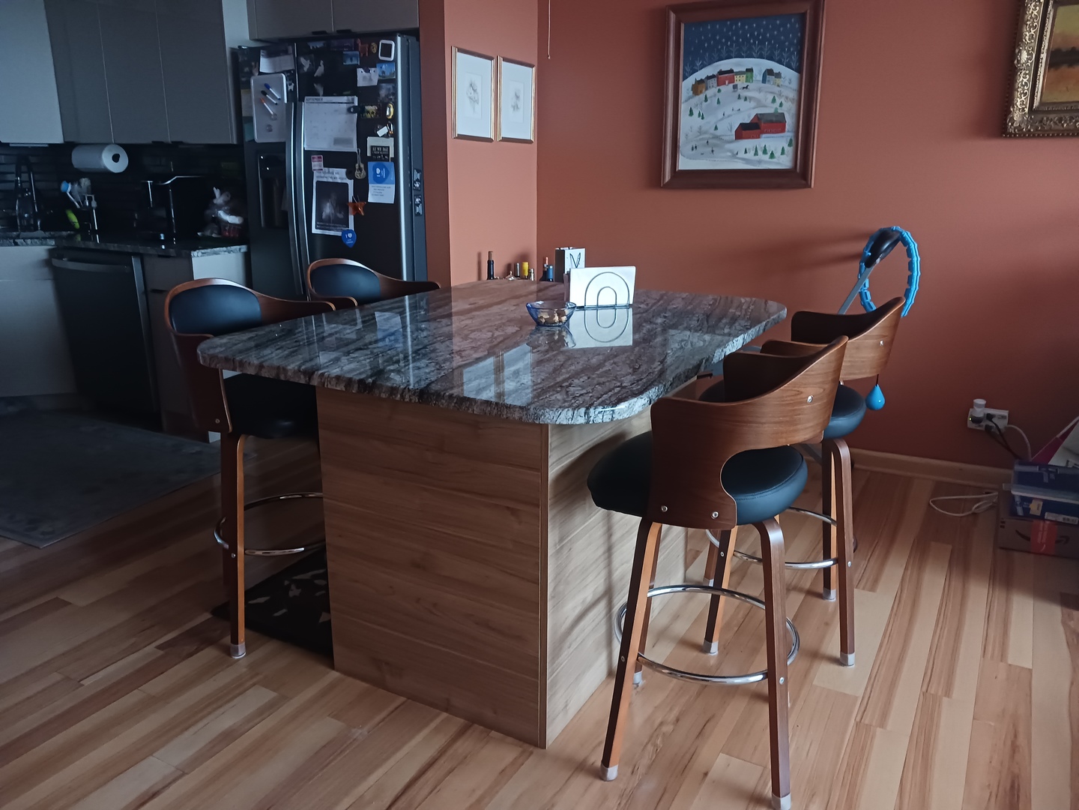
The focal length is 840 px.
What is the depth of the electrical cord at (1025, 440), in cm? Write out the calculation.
Opposite edges: (1011, 424), (1030, 460)
Physical size ~ 16.5 cm
Size in pixels = sqrt((1030 - 1011)**2 + (460 - 424)**2) = 41 px
Depth = focal length * physical size / size in pixels = 840 * 16.5 / 41 = 338.0 cm
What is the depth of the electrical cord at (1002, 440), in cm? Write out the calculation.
Opposite edges: (982, 420), (1022, 457)
Physical size ~ 22.2 cm
Size in pixels = sqrt((1022 - 982)**2 + (457 - 420)**2) = 54 px
Depth = focal length * physical size / size in pixels = 840 * 22.2 / 54 = 345.3 cm
